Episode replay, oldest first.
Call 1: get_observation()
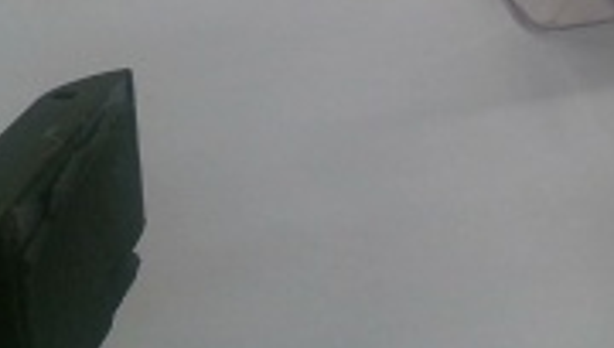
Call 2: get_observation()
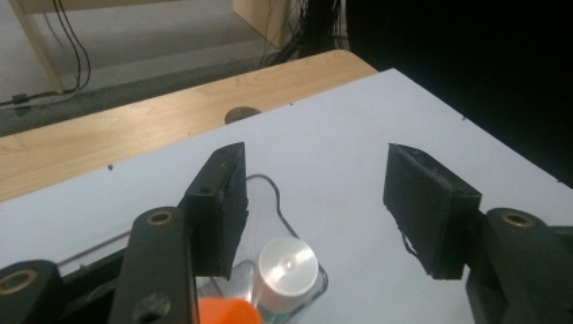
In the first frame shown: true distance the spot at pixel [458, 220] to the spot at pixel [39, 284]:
13.5 cm.
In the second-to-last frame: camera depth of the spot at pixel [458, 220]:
18.9 cm.
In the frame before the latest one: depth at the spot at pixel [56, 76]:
18.6 cm.
